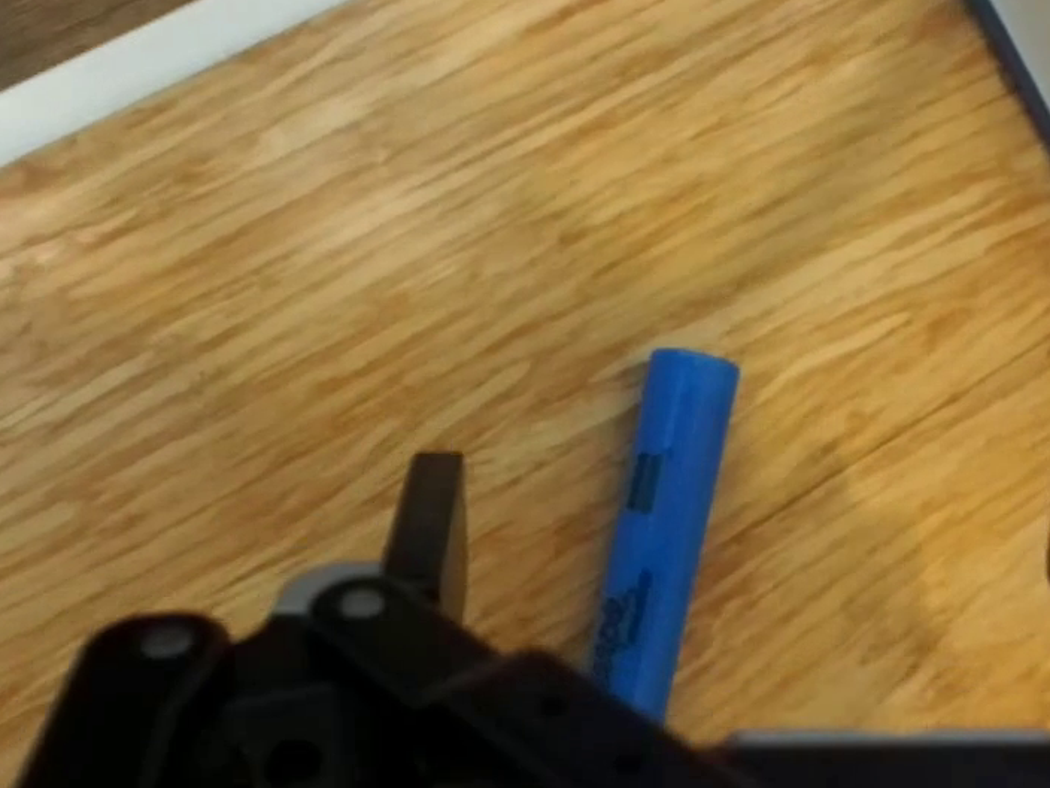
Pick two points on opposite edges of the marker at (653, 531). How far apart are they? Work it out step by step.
Physical size ~ 1.7 cm
Endpoints: (615, 524), (702, 542)
Apparent size = sqrt((702 - 615)**2 + (542 - 524)**2) = 89 px
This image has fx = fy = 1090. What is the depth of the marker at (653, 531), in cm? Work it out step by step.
Distance = focal length * physical size / apparent size = 1090 * 1.7 / 89 = 20.8 cm
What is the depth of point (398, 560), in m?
0.13
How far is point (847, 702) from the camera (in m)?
0.23
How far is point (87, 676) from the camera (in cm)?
10.3
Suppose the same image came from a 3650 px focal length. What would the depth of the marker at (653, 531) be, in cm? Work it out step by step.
Distance = focal length * physical size / apparent size = 3650 * 1.7 / 89 = 69.7 cm
